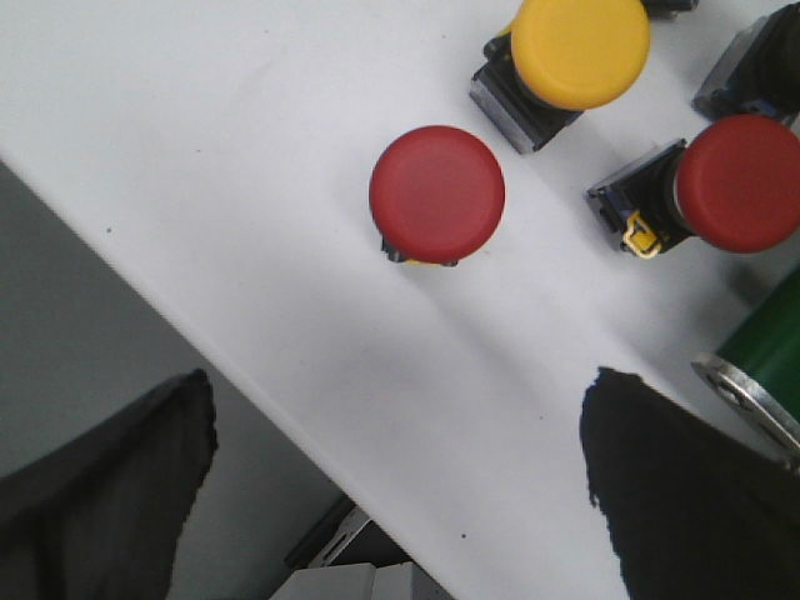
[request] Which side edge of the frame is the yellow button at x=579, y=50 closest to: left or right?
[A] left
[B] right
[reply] [B]
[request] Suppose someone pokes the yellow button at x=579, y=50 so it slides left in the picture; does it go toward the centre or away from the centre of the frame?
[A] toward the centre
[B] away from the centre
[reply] [A]
